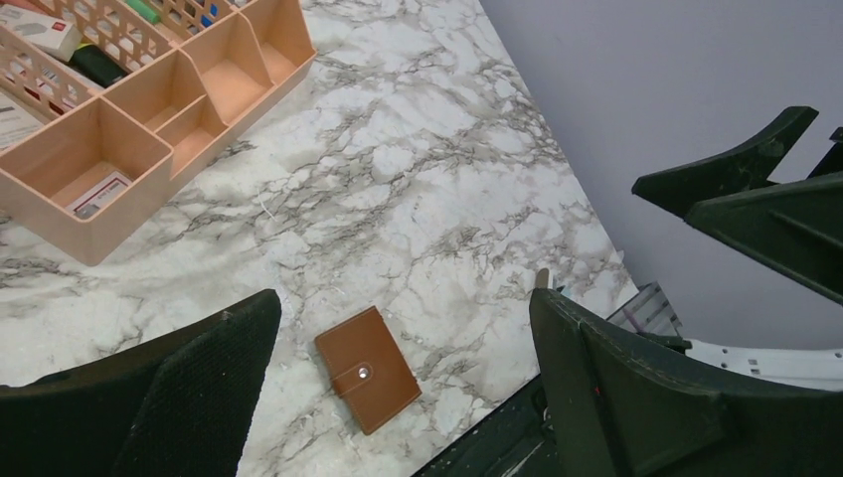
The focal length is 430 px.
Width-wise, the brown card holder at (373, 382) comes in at 7.6cm.
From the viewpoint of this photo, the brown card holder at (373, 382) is 41.8cm away.
